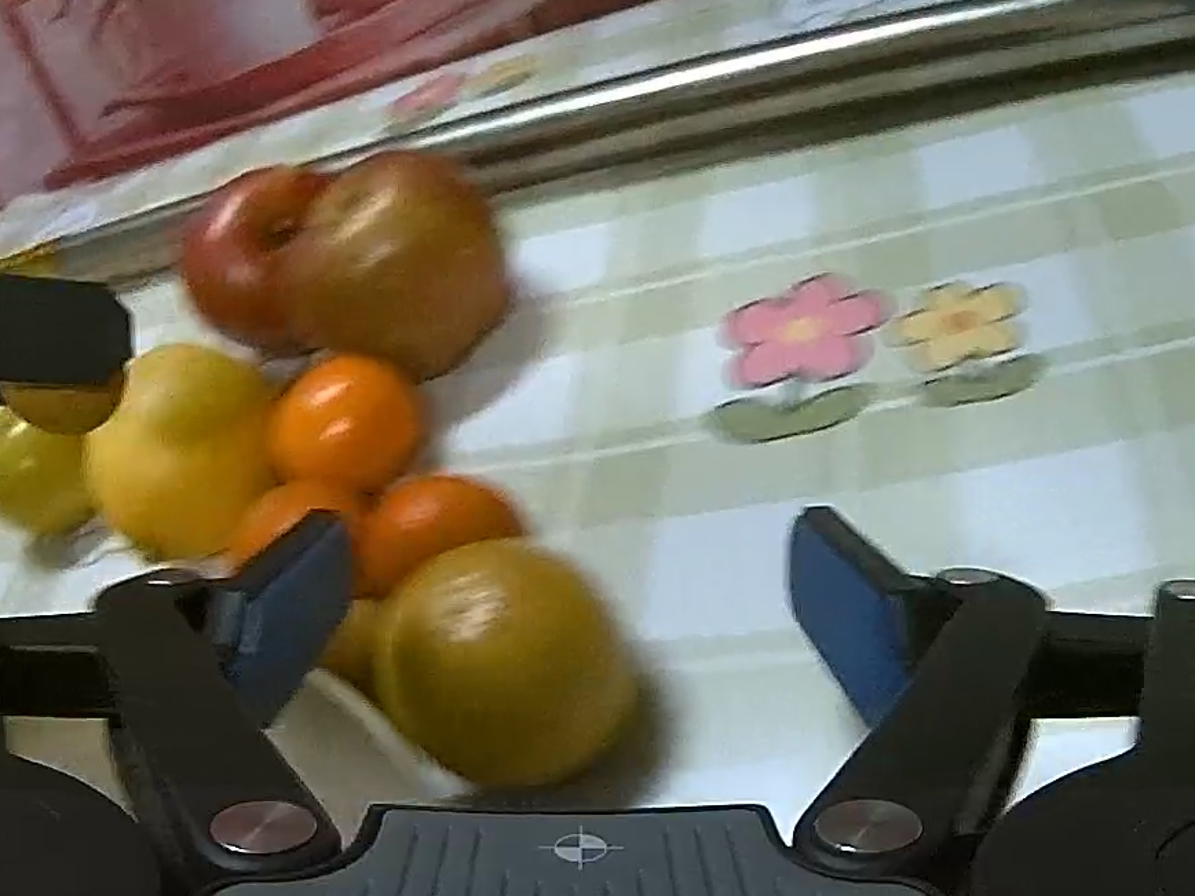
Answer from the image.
If crop_x is updated from the brown fruit seen at column 390, row 270's center x to the yellow-green fruit seen at column 30, row 475's center x, does the crop move toward the right or left?
A. right
B. left
-> B
To touch the brown fruit seen at column 390, row 270 and then the yellow-green fruit seen at column 30, row 475, should the gripper travel to the left or right?
A. left
B. right
-> A
